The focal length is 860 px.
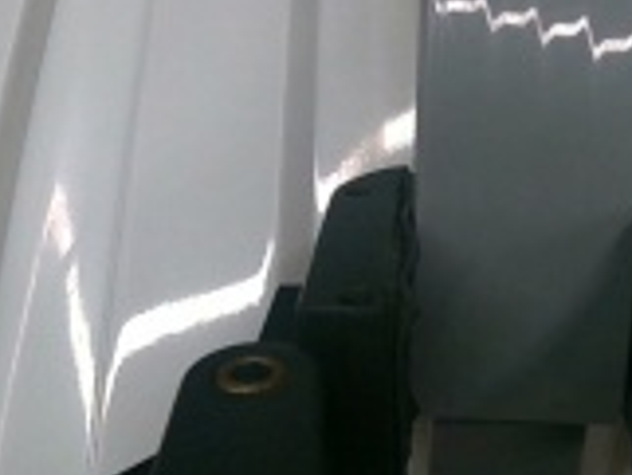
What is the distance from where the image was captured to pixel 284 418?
6.9cm

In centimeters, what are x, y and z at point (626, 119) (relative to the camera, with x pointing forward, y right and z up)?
(9.5, 3.6, 1.4)

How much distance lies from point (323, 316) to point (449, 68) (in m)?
0.036

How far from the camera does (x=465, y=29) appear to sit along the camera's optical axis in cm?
9.8

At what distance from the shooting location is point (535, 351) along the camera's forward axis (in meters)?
0.102

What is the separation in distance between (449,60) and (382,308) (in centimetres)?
3.4

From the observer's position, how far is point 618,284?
0.098 m

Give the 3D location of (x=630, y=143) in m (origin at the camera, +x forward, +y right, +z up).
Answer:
(0.095, 0.037, 0.011)

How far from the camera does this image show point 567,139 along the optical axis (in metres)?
0.095

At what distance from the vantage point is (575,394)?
10.3 cm

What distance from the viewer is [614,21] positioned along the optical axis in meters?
0.098

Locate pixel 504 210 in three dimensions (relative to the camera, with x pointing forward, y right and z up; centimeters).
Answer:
(9.7, 2.2, 0.3)

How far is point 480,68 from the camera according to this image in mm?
97

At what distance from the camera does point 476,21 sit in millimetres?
98
